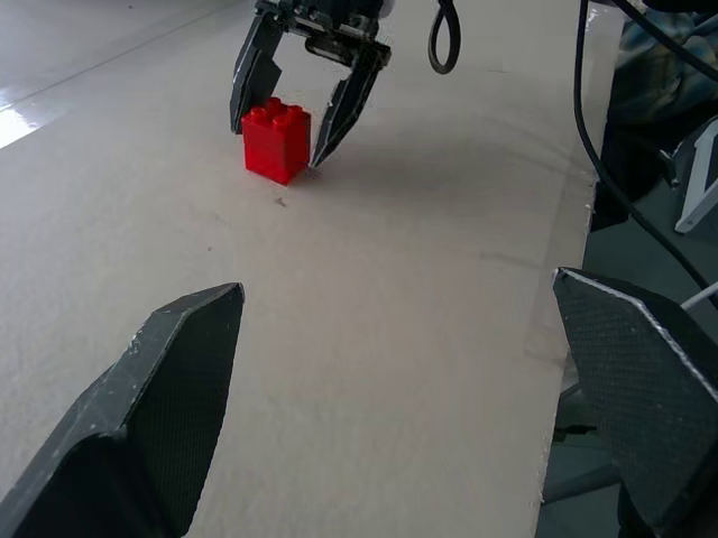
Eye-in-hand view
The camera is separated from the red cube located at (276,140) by 0.26 m.
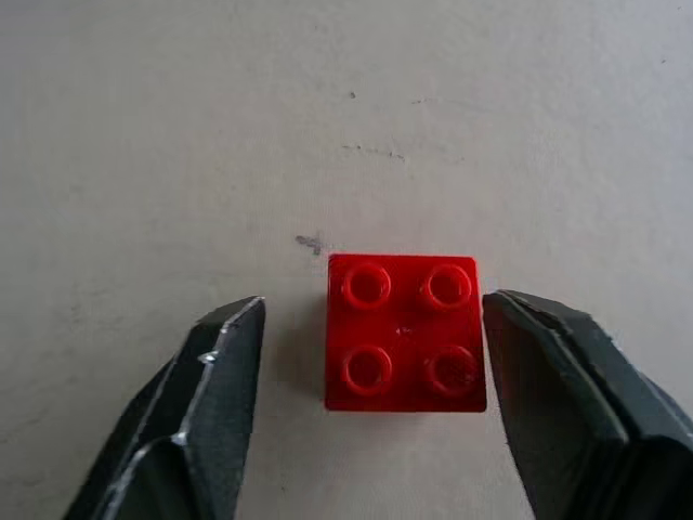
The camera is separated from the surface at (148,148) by 0.13 m.
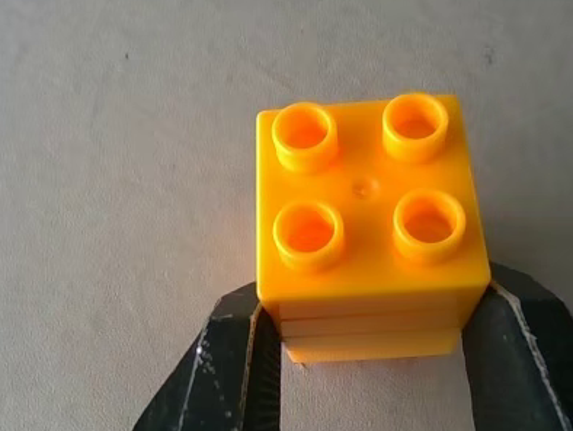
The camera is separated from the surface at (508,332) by 0.07 m.
